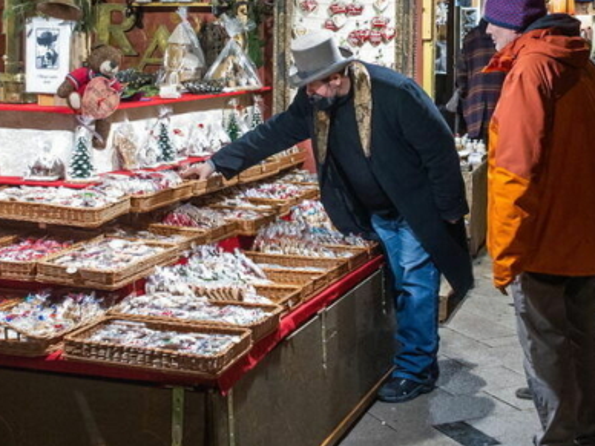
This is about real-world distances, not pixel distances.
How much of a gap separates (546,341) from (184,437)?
4.85ft

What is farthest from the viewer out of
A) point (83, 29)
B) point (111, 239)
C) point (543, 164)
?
point (83, 29)

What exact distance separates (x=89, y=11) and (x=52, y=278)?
7.45 feet

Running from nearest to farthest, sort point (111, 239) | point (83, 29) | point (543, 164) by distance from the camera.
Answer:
point (543, 164) → point (111, 239) → point (83, 29)

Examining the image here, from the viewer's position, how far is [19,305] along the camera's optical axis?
468cm

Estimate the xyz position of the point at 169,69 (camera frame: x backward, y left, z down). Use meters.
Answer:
(-6.61, 0.76, -0.92)

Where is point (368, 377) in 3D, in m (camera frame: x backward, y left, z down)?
(-5.57, -0.36, 0.76)

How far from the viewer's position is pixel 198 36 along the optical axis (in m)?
7.30

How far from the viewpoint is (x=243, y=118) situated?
7022 mm

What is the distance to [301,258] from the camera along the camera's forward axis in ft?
17.7

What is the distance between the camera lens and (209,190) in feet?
18.9

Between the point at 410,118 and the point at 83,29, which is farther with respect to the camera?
the point at 83,29

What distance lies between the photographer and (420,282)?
18.1 feet

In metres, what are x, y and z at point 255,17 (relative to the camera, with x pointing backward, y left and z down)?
(-7.98, 0.31, -1.50)

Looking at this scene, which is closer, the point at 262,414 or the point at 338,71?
the point at 262,414

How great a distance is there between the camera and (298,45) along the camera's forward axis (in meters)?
5.12

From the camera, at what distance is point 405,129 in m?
5.20

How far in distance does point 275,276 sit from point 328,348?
471 mm

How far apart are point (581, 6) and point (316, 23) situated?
31.5 ft

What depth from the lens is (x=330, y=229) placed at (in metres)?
6.07

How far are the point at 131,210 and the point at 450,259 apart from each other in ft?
5.03

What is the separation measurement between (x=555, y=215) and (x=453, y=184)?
39.9 inches

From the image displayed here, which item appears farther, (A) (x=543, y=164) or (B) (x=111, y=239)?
(B) (x=111, y=239)
